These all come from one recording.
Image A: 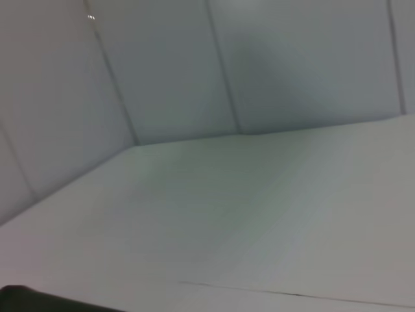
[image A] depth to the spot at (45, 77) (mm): 1012
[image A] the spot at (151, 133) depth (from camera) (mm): 1206
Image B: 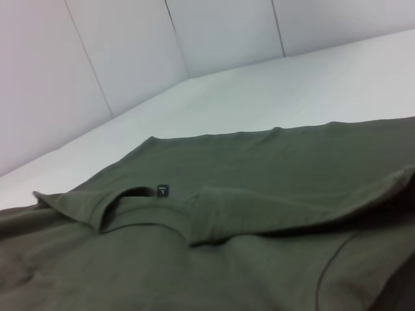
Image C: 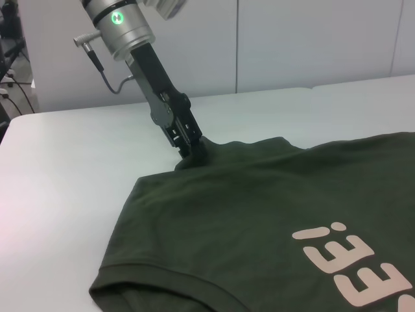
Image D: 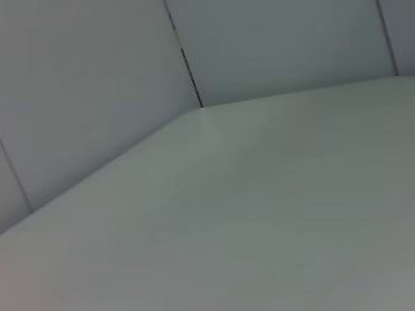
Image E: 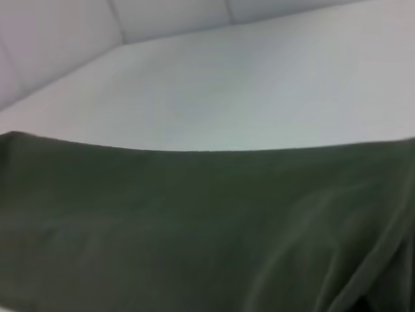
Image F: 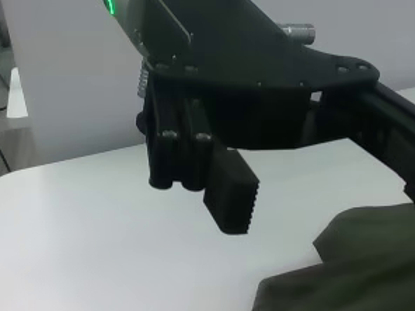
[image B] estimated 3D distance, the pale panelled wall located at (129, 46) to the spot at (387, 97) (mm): 866
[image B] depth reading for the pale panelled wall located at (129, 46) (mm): 1235
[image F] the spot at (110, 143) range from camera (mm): 854
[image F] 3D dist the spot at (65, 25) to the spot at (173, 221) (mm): 275
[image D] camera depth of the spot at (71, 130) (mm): 1107
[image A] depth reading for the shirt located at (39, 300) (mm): 532
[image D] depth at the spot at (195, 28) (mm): 1223
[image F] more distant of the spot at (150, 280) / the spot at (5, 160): spot at (5, 160)
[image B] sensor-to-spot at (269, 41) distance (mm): 1201
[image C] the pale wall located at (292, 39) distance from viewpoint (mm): 848
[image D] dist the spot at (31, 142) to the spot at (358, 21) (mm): 490
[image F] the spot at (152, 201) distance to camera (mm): 674
